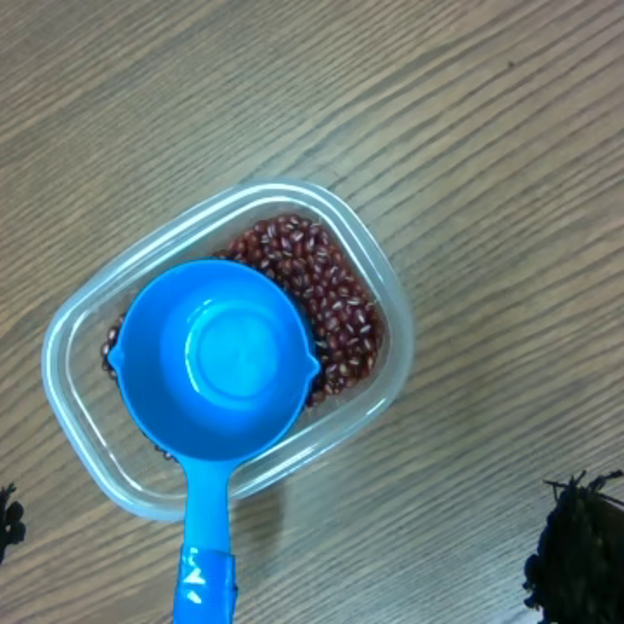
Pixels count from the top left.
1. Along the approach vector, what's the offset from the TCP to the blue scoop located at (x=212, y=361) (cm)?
16.5
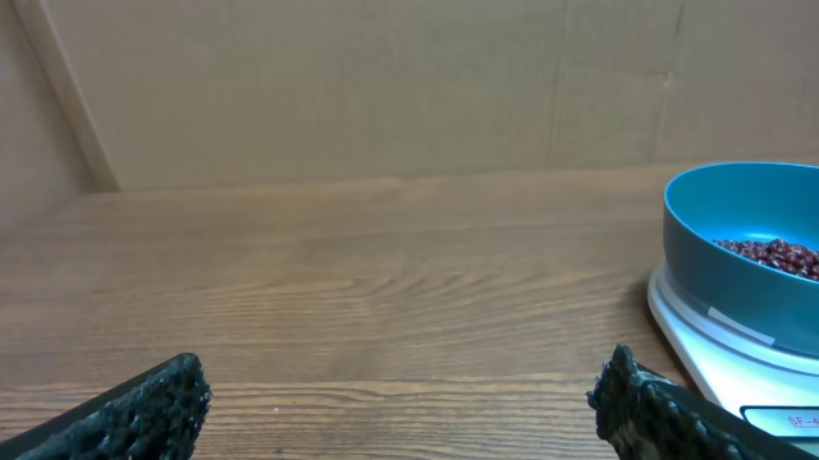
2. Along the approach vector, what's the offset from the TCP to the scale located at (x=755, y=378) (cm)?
11.5
